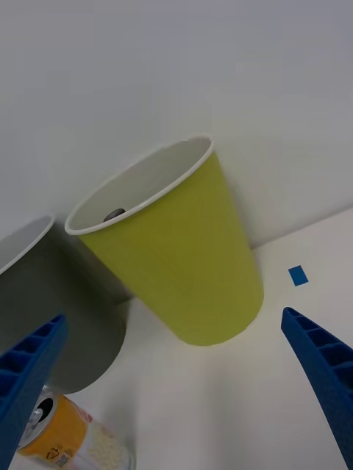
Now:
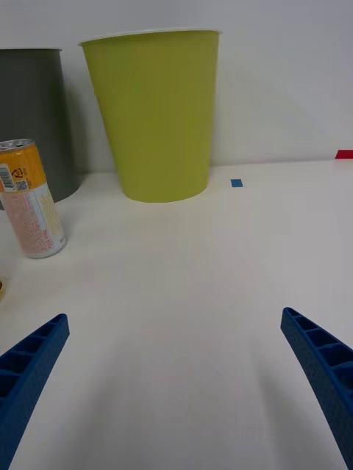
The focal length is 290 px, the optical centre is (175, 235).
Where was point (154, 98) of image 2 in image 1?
[168, 262]
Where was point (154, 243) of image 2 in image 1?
[235, 442]
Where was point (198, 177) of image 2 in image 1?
[251, 298]
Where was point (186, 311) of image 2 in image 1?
out of view
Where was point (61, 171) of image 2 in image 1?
[101, 335]
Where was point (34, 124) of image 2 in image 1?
[57, 315]
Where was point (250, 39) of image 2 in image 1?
[247, 109]
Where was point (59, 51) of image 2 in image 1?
[51, 228]
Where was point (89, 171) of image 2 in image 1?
[128, 296]
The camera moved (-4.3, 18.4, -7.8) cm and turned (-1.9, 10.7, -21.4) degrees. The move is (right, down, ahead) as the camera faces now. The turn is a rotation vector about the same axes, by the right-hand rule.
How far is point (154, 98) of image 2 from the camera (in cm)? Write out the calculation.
Same point in image 1: (168, 262)
Lens distortion: small
Corrected for the turn = (168, 262) rotated by (1.9, -10.7, 21.4) degrees = (106, 238)
Disparity in y = 238 - 98 = 140 px
Pixels from centre = 238 - 235 = 3 px
Depth = (focal length · move down - pixels from centre · move ahead) / disparity = (290 · 18.4 - 3 · (-7.8)) / 140 = (5336 - (-23.4)) / 140 = 5359.4 / 140 = 38.3 cm
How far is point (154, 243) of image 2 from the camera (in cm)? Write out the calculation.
Same point in image 1: (235, 442)
Lens distortion: too large to triangulate
Depth ≈ 36.6 cm
